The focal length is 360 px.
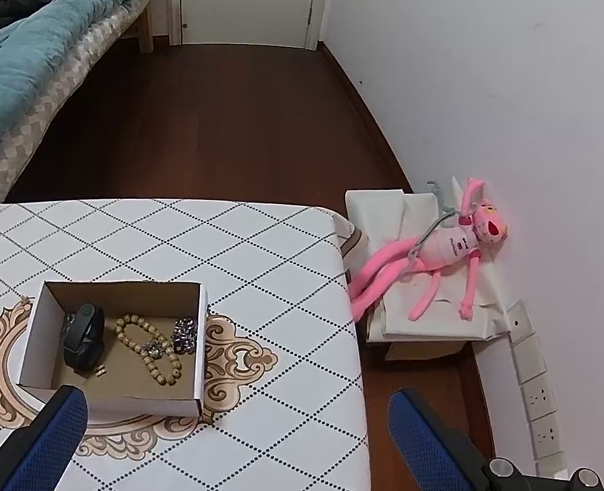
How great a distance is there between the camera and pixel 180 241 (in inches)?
17.81

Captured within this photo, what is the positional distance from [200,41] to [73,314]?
2.143 metres

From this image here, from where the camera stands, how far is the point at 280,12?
1896mm

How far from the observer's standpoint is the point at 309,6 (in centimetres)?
188.9

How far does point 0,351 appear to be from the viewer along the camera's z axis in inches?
11.87

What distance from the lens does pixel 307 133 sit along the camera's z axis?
4.761 ft

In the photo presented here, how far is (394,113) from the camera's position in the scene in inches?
51.13

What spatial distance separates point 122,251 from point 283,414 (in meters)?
0.284

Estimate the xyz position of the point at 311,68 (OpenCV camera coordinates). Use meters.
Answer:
(0.089, -1.017, 1.918)

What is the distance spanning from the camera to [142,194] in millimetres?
1084

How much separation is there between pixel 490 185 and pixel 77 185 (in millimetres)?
1253

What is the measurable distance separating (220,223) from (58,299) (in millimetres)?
235

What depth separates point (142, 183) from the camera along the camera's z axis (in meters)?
1.116

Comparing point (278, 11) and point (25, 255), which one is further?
point (278, 11)

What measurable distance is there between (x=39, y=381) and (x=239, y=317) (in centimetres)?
23.3

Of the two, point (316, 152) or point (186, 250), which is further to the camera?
point (316, 152)

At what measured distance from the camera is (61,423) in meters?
0.073

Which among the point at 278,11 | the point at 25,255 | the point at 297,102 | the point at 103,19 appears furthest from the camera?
the point at 278,11

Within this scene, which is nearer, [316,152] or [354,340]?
[354,340]

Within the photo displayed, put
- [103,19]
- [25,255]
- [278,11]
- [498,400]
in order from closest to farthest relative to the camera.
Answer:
[25,255]
[498,400]
[103,19]
[278,11]

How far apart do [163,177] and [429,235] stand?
852 millimetres

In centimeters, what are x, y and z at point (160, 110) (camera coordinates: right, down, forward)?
(-58.5, -59.9, 141.1)

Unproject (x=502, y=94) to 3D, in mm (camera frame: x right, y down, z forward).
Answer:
(494, -367, 724)
